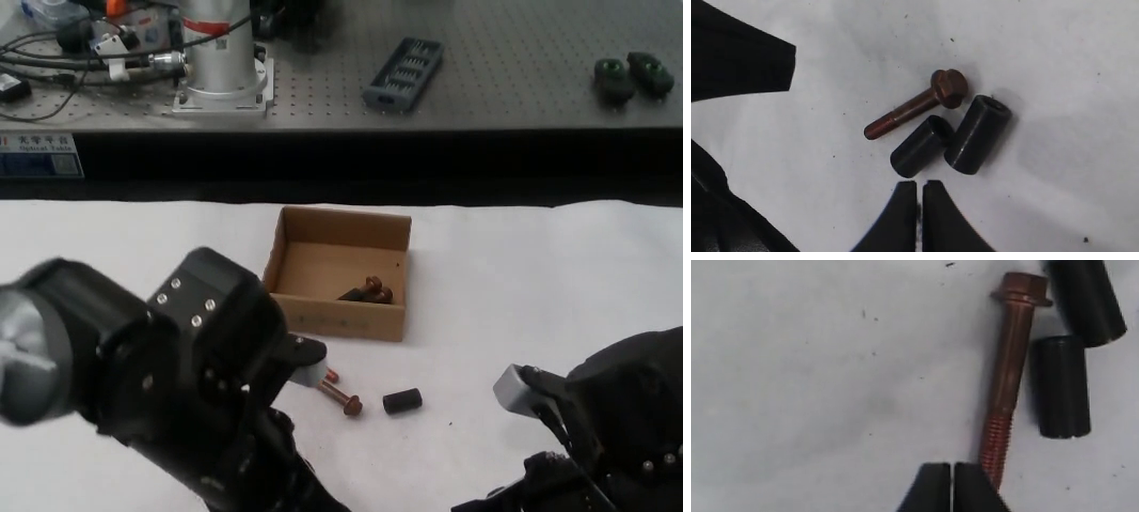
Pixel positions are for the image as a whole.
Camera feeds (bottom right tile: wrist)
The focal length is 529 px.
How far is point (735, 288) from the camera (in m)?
0.146
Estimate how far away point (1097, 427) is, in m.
0.199
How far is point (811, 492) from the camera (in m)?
0.158
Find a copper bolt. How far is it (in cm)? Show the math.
Pixel: (1011, 377)
Endpoints: (979, 449), (1028, 275)
Size in pixels = √((1028 − 979)² + (449 − 275)²) = 181 px
Real size ≈ 6.0 cm
Depth = focal length × real size / size in pixels = 529 × 6.0 / 181 = 17.5 cm
